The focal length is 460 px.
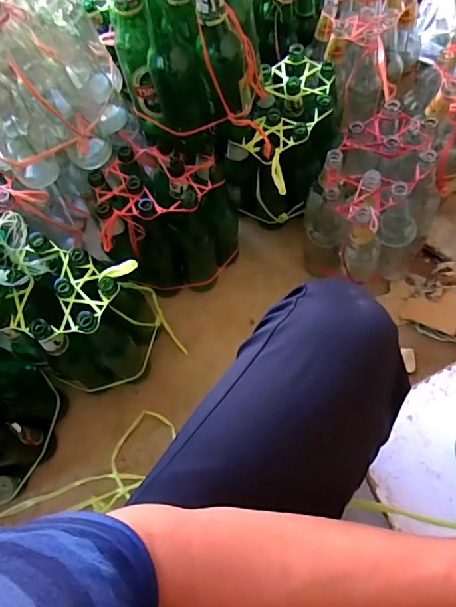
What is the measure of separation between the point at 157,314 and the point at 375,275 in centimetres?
43.4

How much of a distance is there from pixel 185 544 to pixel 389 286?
74.0cm

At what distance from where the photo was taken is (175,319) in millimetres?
916

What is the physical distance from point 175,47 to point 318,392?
492mm

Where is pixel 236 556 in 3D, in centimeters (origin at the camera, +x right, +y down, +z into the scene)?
(0.6, 17.1, 30.8)

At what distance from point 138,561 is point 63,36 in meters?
0.68

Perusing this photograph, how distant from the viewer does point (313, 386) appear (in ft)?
1.22

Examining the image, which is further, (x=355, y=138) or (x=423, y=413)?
(x=355, y=138)

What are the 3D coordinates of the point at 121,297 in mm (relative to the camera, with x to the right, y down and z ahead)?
(-165, -9, 712)

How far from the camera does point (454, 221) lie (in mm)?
950

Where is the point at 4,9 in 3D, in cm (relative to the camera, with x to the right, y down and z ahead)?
(-26.1, -34.4, 53.5)

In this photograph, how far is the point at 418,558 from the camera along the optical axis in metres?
0.31

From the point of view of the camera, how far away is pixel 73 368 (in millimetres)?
763

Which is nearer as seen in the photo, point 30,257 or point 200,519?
point 200,519

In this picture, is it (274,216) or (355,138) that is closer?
(355,138)

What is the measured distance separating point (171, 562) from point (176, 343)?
0.59 metres

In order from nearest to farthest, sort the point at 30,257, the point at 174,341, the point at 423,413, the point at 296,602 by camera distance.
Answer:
1. the point at 296,602
2. the point at 423,413
3. the point at 30,257
4. the point at 174,341

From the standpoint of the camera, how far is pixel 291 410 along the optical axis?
1.222 ft

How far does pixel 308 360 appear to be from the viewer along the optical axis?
0.37m

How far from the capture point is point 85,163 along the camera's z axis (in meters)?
0.76

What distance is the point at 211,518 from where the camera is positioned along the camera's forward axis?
12.62 inches

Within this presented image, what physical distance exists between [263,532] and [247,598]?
4.1 centimetres

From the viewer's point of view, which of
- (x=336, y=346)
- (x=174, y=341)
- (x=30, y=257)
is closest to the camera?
(x=336, y=346)
